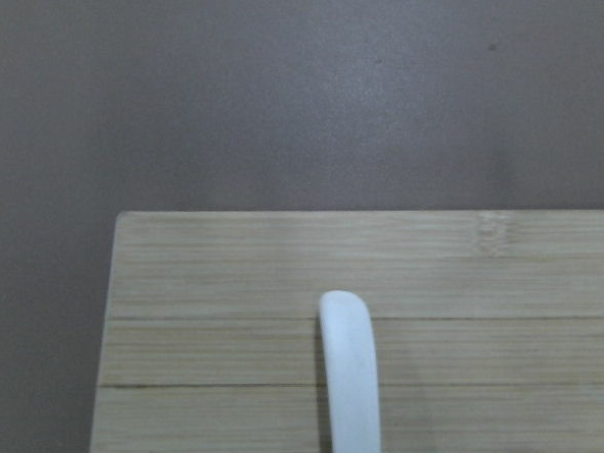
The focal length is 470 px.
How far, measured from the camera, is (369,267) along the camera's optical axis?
0.173 m

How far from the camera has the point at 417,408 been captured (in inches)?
6.24

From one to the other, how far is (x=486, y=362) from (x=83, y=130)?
189 millimetres

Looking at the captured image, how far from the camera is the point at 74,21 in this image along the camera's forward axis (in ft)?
0.735

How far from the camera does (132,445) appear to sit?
0.514ft

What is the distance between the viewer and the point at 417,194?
19.9 centimetres

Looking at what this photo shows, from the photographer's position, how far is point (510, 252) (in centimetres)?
17.3

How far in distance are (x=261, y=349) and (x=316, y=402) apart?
0.026 metres

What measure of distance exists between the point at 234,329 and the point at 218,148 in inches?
3.20

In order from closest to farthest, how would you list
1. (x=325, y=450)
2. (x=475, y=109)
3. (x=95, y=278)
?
(x=325, y=450)
(x=95, y=278)
(x=475, y=109)

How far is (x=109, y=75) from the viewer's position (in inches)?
8.50

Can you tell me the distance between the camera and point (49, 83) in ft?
0.705

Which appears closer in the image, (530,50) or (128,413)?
(128,413)

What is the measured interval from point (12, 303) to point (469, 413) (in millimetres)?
176

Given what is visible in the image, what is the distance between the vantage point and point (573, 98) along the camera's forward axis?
0.211 meters

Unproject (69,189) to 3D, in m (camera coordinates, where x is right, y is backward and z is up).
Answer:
(-0.098, -0.201, 0.015)

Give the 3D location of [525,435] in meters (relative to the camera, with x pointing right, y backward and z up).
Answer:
(0.075, -0.156, -0.070)

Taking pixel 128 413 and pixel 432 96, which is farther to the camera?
pixel 432 96

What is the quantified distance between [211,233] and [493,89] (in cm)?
14.2

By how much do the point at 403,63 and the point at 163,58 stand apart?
11.1 centimetres

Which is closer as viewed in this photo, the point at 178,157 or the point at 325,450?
the point at 325,450

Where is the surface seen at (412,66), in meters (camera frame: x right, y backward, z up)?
(0.051, -0.216, 0.074)

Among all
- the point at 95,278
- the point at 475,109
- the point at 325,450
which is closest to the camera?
the point at 325,450
